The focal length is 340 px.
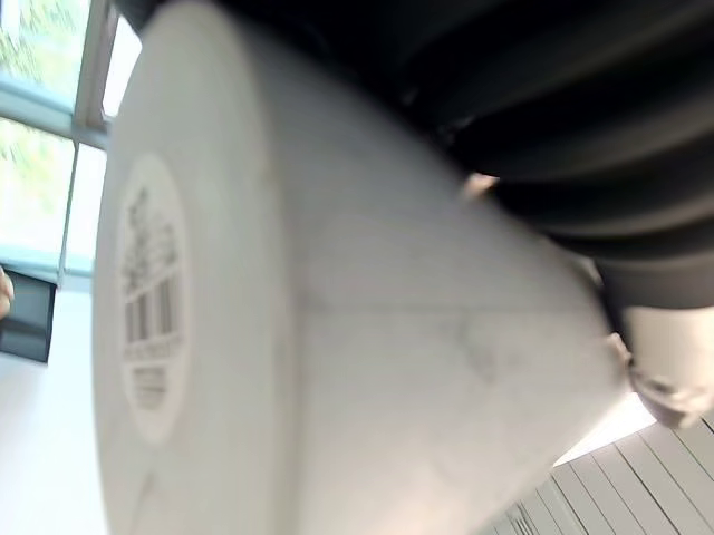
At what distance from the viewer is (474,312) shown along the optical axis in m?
0.061

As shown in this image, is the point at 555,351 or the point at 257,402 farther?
the point at 555,351

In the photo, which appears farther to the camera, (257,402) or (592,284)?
(592,284)

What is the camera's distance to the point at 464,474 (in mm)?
63

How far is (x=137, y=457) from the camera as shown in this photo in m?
0.072

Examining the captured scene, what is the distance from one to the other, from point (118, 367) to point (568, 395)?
10.5 cm

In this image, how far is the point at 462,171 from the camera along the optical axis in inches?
2.51

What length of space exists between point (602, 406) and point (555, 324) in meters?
0.034

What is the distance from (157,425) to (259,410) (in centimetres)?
3.4

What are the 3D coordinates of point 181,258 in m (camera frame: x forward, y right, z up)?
(0.060, -0.034, 0.003)

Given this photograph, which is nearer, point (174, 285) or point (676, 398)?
point (174, 285)

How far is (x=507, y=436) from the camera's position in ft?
0.224

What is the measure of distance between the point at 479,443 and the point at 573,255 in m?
0.047

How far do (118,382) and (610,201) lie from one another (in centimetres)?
10.7

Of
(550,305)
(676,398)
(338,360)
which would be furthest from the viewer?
(676,398)

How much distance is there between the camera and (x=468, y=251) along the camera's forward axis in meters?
0.061

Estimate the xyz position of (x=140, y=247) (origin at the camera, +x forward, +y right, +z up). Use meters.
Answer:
(0.070, -0.048, 0.006)

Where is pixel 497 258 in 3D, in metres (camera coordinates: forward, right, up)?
(0.065, 0.024, 0.003)

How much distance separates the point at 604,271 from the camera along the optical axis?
81 millimetres

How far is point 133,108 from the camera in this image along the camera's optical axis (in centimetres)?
7.2

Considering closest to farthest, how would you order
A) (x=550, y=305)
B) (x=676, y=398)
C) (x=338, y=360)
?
(x=338, y=360) < (x=550, y=305) < (x=676, y=398)

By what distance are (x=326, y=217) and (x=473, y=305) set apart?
31 millimetres

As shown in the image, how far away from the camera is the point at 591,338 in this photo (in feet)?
0.271
